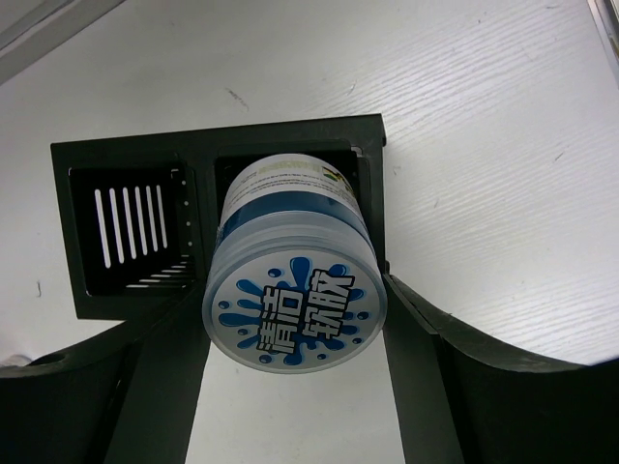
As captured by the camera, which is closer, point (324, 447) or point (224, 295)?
point (224, 295)

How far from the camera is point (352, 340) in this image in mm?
133

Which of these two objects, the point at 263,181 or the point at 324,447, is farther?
the point at 324,447

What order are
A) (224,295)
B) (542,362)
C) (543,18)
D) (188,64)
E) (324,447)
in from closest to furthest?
(542,362) → (224,295) → (543,18) → (188,64) → (324,447)

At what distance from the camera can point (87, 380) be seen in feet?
0.208

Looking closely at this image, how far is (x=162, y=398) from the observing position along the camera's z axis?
9.3cm

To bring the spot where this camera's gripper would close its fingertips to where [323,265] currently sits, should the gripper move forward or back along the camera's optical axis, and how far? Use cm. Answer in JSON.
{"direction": "back", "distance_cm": 3.3}

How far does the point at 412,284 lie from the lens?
320mm

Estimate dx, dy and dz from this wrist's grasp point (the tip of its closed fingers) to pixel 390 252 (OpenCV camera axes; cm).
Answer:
(7.1, -0.4, 17.0)

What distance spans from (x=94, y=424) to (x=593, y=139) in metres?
0.340

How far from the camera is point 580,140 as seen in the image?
0.279m

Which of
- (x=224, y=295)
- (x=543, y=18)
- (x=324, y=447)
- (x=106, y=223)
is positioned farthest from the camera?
(x=324, y=447)

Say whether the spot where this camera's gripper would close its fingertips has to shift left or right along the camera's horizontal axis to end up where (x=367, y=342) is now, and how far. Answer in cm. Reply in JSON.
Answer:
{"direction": "right", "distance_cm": 2.5}

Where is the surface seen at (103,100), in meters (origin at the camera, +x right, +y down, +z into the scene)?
(-0.193, -0.125, 0.350)

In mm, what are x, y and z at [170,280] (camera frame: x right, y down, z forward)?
(-97, 32, 264)

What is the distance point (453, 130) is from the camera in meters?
0.295

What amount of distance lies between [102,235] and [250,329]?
0.170 meters

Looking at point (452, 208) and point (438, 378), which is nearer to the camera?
point (438, 378)

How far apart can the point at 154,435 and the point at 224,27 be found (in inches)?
12.61

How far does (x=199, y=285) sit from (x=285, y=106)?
0.734ft

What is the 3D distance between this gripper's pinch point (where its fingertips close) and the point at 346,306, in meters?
0.030

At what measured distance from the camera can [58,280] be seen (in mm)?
392

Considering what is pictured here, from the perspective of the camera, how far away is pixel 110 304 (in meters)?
0.228

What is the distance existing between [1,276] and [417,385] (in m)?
0.476

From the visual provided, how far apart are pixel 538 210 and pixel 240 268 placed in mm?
266

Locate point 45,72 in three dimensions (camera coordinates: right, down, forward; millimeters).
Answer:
(-251, -154, 358)

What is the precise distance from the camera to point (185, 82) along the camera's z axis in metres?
0.332
